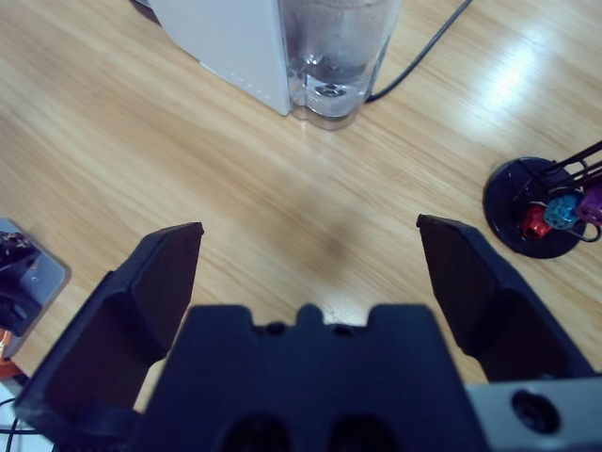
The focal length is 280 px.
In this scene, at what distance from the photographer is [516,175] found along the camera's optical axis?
0.295m

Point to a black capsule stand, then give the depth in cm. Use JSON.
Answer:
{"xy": [536, 202], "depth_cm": 26.5}

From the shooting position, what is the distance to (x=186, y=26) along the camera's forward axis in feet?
0.903

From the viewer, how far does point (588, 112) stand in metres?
0.319

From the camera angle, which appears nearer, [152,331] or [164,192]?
[152,331]

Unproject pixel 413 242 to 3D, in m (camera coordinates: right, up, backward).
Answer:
(0.110, -0.004, -0.294)

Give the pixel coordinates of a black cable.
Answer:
(423,52)

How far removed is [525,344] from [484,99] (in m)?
0.348

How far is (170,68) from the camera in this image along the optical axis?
32.9 cm

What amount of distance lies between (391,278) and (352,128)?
172mm

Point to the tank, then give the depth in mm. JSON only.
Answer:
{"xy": [335, 57], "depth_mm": 216}

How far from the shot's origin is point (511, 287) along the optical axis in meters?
0.074

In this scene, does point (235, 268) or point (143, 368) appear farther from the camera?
point (235, 268)

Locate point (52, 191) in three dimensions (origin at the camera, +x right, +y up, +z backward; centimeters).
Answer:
(-28.3, 5.2, -30.3)

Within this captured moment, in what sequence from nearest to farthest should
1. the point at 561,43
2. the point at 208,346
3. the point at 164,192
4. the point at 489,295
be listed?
the point at 208,346 < the point at 489,295 < the point at 164,192 < the point at 561,43

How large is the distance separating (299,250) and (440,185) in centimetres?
17.0

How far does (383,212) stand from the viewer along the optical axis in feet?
0.983

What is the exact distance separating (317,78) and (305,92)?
1.20 inches

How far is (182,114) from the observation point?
319 millimetres

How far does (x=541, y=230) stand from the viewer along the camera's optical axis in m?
0.259
